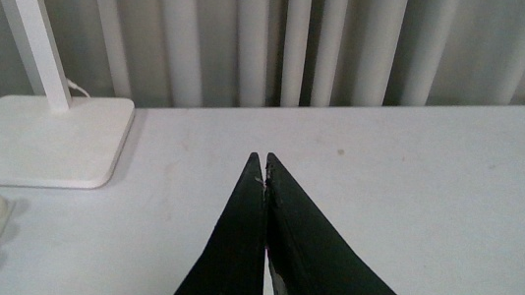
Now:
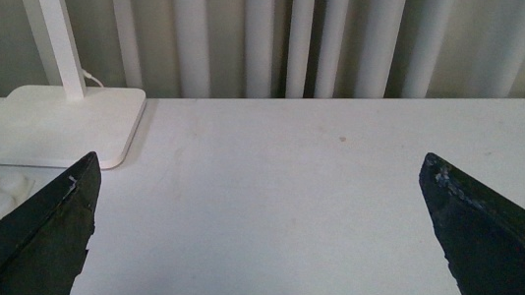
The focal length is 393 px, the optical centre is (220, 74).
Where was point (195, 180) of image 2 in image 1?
[186, 199]
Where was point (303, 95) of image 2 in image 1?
[299, 103]
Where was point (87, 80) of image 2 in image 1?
[71, 89]
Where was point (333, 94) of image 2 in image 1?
[330, 102]
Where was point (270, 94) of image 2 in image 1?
[265, 102]
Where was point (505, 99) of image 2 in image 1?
[509, 107]
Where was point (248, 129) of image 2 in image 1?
[242, 141]
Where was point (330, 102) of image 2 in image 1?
[328, 111]
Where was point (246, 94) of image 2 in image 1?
[239, 103]
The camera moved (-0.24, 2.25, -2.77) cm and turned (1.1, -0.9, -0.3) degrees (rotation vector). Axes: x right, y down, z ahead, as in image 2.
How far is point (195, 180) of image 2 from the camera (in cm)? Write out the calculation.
Same point in image 1: (186, 199)
Lens distortion: small
Without the rotation = (186, 199) rotated by (-1.1, 0.9, 0.3) degrees = (191, 207)
Disparity in y = 207 - 180 = 27 px
Pixels from centre = 207 - 74 = 133 px
Depth = (focal length * move down - pixels from centre * move ahead) / disparity = (393 * 2.25 - 133 * (-2.77)) / 27 = (884.25 - (-368.41)) / 27 = 1252.66 / 27 = 46.4 cm
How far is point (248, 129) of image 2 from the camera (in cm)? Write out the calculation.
Same point in image 1: (242, 141)
Lens distortion: small
Without the rotation = (242, 141) rotated by (-1.1, 0.9, 0.3) degrees = (248, 149)
Disparity in y = 149 - 129 = 20 px
Pixels from centre = 149 - 74 = 75 px
Depth = (focal length * move down - pixels from centre * move ahead) / disparity = (393 * 2.25 - 75 * (-2.77)) / 20 = (884.25 - (-207.75)) / 20 = 1092 / 20 = 54.6 cm
